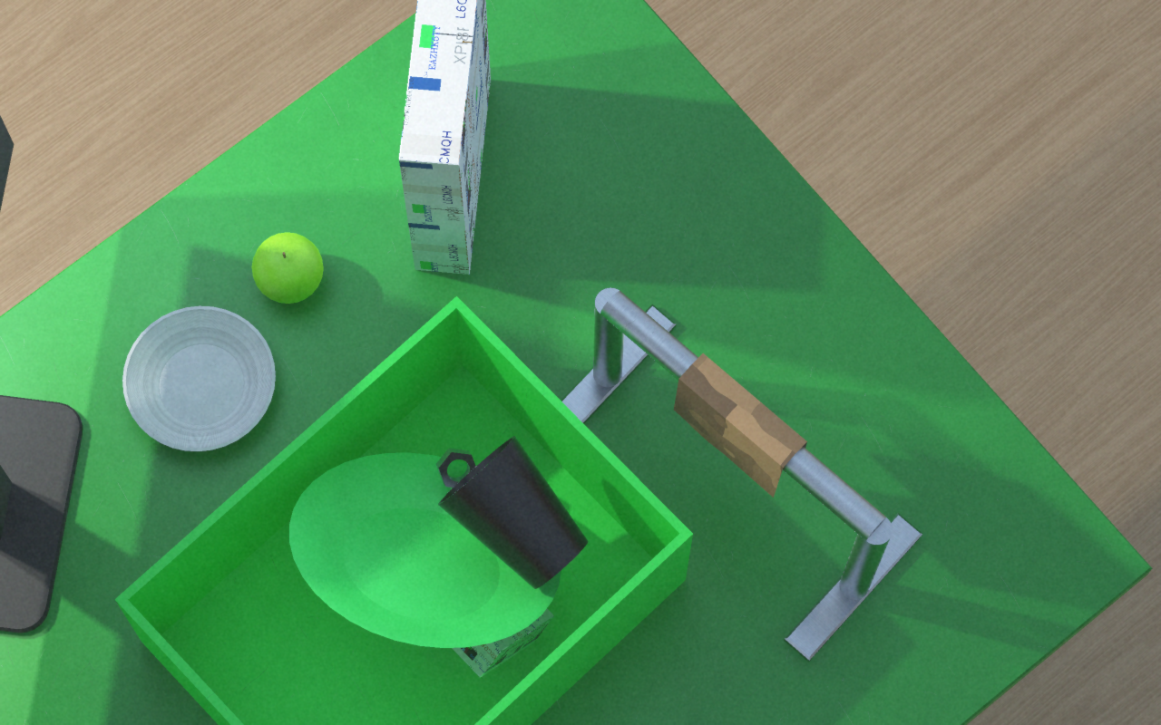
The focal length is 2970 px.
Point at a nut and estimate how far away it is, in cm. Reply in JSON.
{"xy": [450, 458], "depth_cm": 265.9}
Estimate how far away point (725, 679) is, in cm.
269.7
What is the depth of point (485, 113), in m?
2.845
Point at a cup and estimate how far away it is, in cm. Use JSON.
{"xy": [516, 515], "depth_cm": 254.4}
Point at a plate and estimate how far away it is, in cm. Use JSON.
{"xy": [199, 378], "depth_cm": 277.8}
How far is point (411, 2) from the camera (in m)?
3.917
